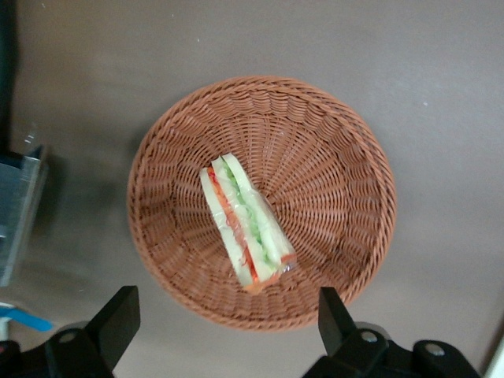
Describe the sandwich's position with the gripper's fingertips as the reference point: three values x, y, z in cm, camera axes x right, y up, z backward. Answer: (1.8, 0.0, -11.8)
